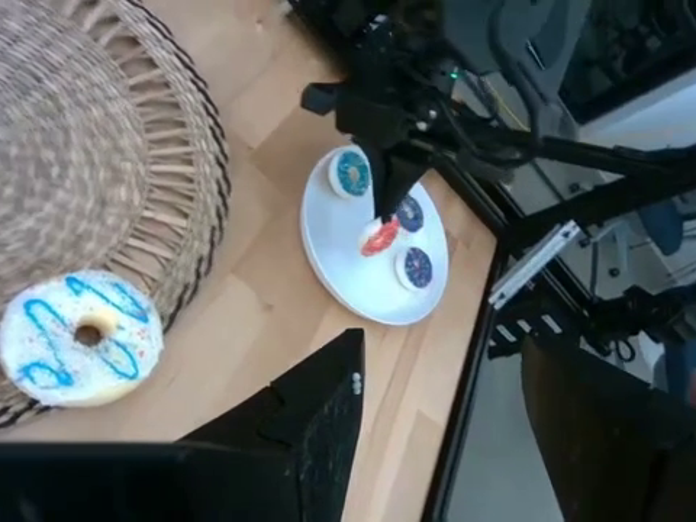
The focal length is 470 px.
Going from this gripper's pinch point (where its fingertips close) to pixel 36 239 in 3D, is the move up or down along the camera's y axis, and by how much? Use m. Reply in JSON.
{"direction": "up", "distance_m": 0.034}

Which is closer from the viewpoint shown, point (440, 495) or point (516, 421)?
point (440, 495)

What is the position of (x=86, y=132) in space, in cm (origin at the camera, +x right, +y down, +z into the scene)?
(-18.7, -9.2, 35.7)

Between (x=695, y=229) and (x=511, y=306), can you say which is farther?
(x=695, y=229)

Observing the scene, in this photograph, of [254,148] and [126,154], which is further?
[254,148]

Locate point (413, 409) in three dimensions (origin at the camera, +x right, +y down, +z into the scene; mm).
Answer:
(68, 151, 471)

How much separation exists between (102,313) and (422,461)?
0.32 meters

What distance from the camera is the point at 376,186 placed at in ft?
1.32

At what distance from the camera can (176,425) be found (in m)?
0.34

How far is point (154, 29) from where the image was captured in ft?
1.35

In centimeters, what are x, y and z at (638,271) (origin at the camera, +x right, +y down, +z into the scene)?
(189.3, 7.0, 286.1)

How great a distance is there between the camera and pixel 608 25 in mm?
2947

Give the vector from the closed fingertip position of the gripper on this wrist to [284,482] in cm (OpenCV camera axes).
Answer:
(-2.8, 0.4, -5.6)

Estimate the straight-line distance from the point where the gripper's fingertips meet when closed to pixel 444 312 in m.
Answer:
0.45

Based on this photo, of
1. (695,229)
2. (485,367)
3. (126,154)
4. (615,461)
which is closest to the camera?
(615,461)

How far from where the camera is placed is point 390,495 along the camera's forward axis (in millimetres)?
425

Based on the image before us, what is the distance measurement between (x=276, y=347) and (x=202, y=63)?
0.27 m

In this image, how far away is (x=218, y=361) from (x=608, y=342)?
640mm

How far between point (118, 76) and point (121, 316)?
0.20 m

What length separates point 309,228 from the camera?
0.45 m

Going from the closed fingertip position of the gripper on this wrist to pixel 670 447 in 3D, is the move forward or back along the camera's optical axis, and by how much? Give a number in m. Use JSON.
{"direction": "back", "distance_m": 0.055}

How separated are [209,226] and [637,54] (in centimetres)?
343.1

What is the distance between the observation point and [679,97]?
8.443 ft

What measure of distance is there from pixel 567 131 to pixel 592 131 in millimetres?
164

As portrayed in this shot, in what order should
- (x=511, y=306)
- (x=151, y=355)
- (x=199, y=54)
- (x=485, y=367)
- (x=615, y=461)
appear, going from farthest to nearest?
1. (x=511, y=306)
2. (x=485, y=367)
3. (x=199, y=54)
4. (x=151, y=355)
5. (x=615, y=461)

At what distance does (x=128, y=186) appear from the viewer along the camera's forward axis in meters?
0.36

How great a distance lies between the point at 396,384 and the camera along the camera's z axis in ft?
1.54
